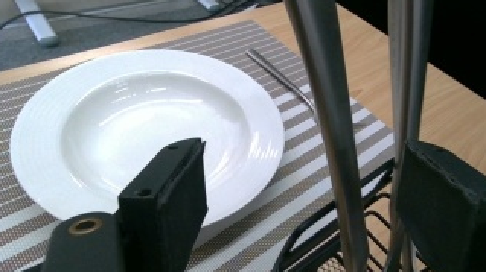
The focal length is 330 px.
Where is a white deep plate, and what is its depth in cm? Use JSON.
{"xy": [137, 101], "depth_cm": 31.6}
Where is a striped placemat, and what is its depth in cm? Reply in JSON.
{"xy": [6, 225], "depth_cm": 23.5}
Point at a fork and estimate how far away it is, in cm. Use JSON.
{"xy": [252, 52], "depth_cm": 42.0}
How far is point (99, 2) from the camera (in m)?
1.572
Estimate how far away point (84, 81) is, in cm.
29.5
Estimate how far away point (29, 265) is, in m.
0.222
